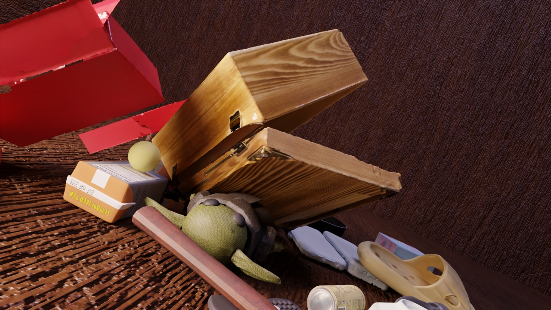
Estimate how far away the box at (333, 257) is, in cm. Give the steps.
Opposite edges: (295, 243), (385, 283)
Actual span ≈ 19.5 cm
Span in the image = √((385 - 295)² + (283 - 243)²) = 98 px
Focal length ≈ 390 px
Distance = focal length × actual span / span in the image = 390 × 19.5 / 98 = 77.6 cm
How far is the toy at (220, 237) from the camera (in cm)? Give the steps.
Opposite edges: (144, 200), (280, 283)
Actual span ≈ 19.8 cm
Span in the image = √((280 - 144)² + (283 - 200)²) = 159 px
Distance = focal length × actual span / span in the image = 390 × 19.8 / 159 = 48.6 cm
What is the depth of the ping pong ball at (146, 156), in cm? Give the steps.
Opposite edges: (127, 156), (160, 156)
Actual span ≈ 4.2 cm
Span in the image = 160 - 127 = 33 px
Distance = focal length × actual span / span in the image = 390 × 4.2 / 33 = 49.6 cm
